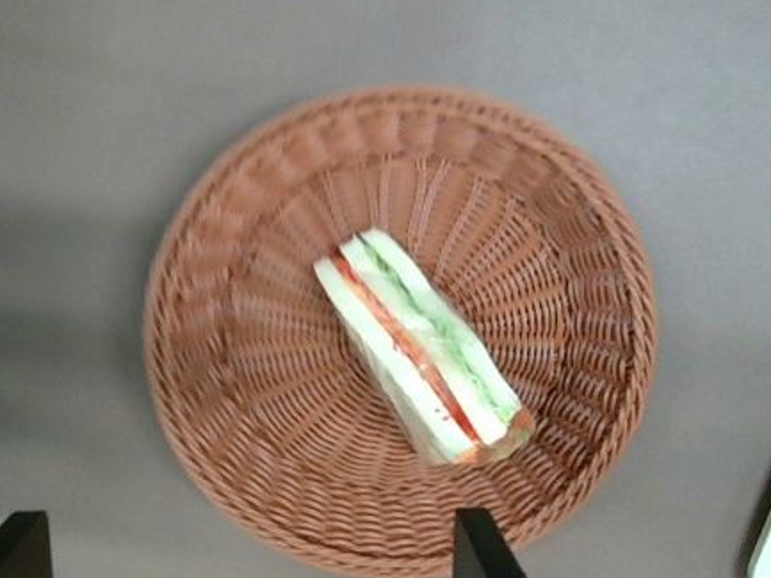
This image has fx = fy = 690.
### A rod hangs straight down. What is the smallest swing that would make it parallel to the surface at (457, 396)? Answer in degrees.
About 49 degrees

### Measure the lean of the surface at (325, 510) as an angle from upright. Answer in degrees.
About 31 degrees

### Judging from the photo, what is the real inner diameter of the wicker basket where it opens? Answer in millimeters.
About 276 mm

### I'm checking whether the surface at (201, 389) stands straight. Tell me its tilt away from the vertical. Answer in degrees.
About 28 degrees

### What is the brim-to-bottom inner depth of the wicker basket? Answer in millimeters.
About 43 mm

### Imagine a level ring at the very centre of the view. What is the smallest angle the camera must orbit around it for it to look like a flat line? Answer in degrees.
About 77 degrees

